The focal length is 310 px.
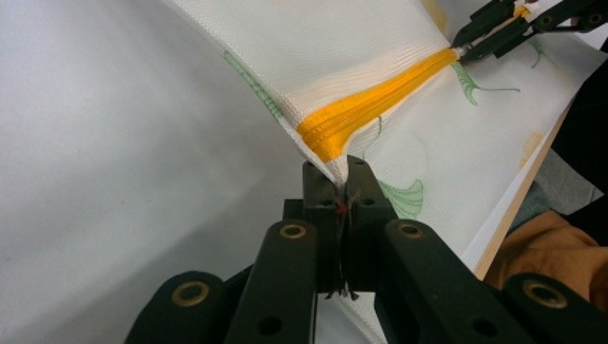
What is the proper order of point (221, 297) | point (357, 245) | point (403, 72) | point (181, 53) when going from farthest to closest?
point (403, 72), point (181, 53), point (357, 245), point (221, 297)

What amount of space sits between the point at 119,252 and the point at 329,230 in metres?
0.073

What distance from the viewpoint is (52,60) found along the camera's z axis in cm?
11.7

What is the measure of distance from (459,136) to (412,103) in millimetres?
41

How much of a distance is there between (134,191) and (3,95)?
0.053m

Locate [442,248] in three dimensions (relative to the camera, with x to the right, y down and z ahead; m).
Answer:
(0.029, 0.016, 0.065)

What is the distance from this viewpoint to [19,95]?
0.354 ft

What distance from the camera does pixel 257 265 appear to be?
61 millimetres

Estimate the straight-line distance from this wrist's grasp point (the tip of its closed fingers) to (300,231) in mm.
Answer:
42

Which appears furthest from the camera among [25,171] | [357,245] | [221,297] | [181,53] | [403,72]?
[403,72]

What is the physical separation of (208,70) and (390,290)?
125 millimetres

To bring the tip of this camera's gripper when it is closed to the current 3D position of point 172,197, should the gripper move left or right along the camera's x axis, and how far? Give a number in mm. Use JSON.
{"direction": "left", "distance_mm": 59}

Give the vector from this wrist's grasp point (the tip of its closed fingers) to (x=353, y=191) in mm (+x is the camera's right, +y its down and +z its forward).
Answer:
(4, -2, -26)

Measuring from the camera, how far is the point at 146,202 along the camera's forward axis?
4.44 inches

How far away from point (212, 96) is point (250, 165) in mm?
37

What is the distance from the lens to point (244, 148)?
13.9 cm

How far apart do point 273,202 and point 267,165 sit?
0.68 inches

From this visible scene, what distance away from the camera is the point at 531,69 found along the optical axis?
0.934ft

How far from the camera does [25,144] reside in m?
0.104

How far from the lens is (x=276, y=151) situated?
145mm

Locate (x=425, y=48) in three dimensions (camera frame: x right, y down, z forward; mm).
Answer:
(86, -88, 219)

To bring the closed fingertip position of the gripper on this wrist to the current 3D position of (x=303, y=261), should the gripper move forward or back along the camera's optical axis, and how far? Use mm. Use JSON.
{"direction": "back", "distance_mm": 51}

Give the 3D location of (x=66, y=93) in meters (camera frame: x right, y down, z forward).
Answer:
(-0.088, -0.029, 0.114)

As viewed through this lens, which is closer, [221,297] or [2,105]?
[221,297]

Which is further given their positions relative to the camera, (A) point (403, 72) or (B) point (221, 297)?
(A) point (403, 72)

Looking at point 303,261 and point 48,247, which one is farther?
point 48,247

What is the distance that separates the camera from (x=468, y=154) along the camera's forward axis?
20.3 centimetres
